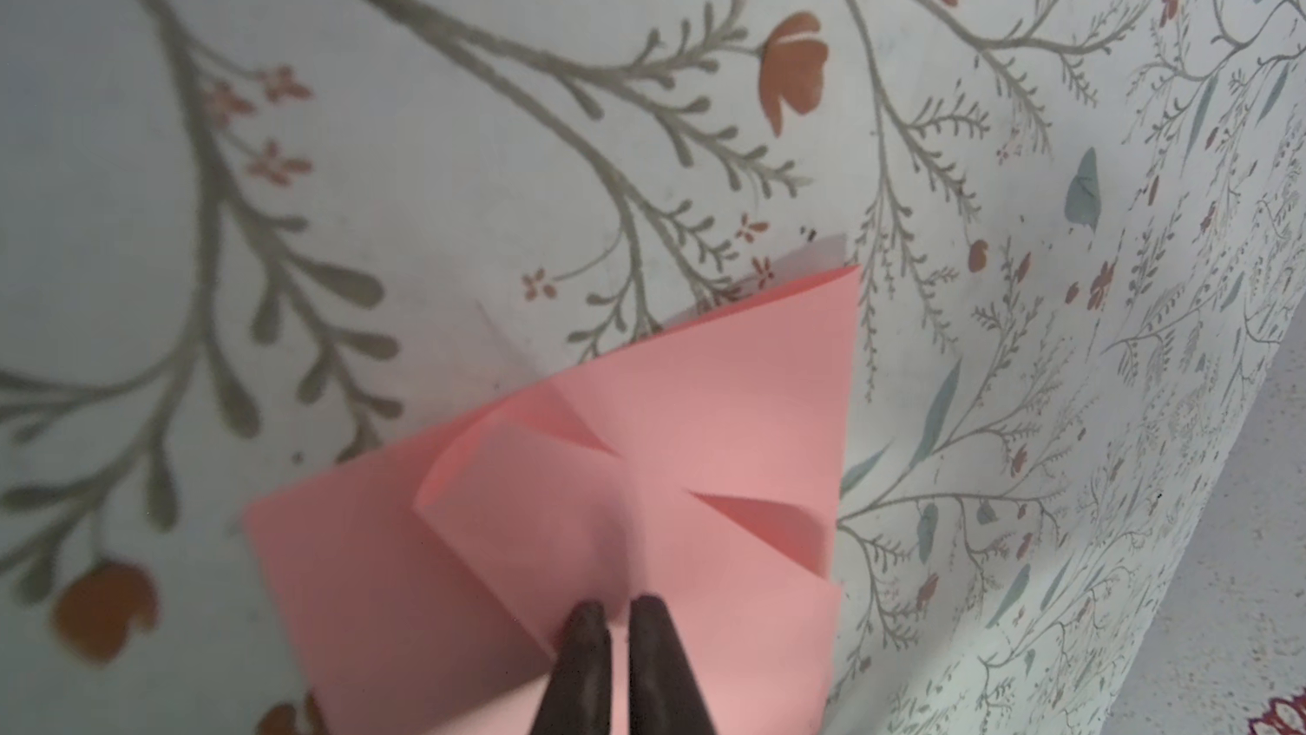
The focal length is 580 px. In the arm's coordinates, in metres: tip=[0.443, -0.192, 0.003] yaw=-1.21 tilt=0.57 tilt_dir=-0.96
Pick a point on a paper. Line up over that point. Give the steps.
Paper: pixel (653, 475)
Where the gripper would land: (604, 611)
Gap right in the picture ≈ 0.009 m
Gap up in the picture ≈ 0.022 m
Picture right, in the arm's axes = (cos(yaw), sin(yaw)) = (cos(-1.21), sin(-1.21)) = (0.353, -0.936)
Picture up, in the arm's axes = (-sin(yaw), cos(yaw)) = (0.936, 0.353)
Move = gap right × picture right + gap up × picture up = 0.009 × (0.353, -0.936) + 0.022 × (0.936, 0.353) = (0.024, -0.001) m
Target = tip + move = (0.443, -0.192) + (0.024, -0.001) = (0.467, -0.193) m
Distance to move = √(0.024² + (-0.001)²) = 0.024 m
Lined up already (within 0.02 m)? 0.024 ≥ 0.02, so no
